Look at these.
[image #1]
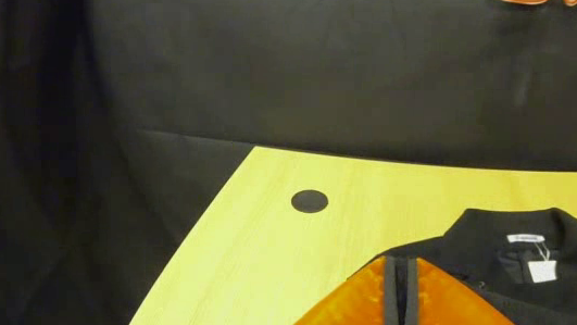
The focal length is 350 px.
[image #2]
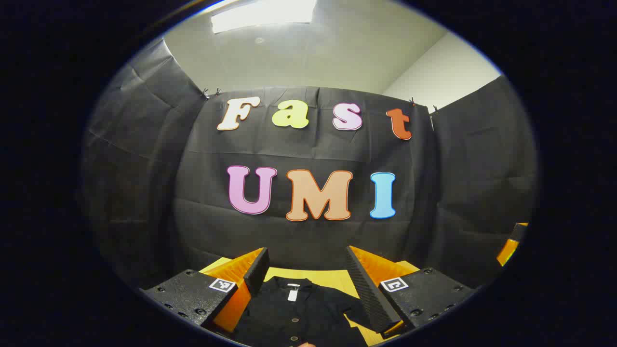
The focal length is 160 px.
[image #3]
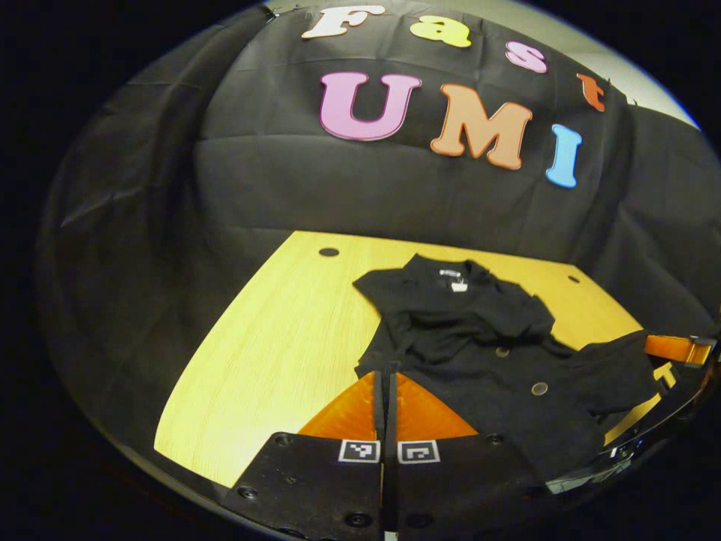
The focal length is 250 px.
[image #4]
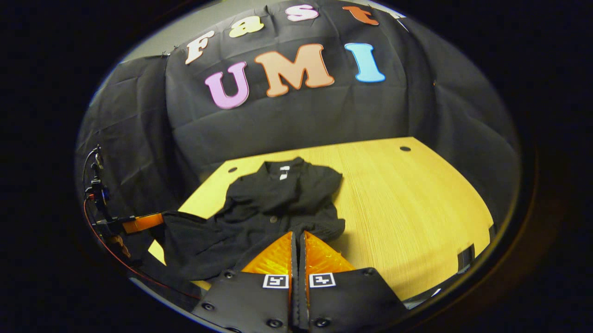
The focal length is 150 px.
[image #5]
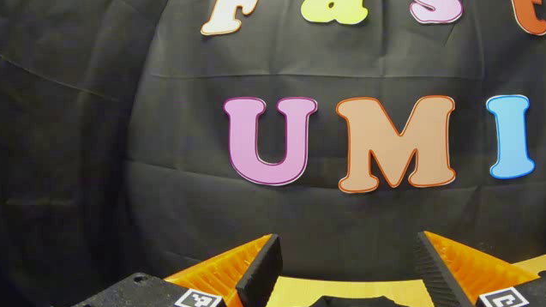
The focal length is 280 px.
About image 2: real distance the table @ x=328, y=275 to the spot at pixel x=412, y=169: 82cm.
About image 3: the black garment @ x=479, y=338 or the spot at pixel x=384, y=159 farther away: The spot at pixel x=384, y=159.
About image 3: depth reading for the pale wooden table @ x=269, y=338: 32cm.
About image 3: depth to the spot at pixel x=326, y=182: 68cm.
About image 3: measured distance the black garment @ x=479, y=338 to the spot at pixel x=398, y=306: 14cm.
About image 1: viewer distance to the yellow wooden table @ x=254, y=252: 41cm.
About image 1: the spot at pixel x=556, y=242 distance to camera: 31cm.
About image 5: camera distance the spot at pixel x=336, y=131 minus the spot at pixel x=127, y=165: -24cm.
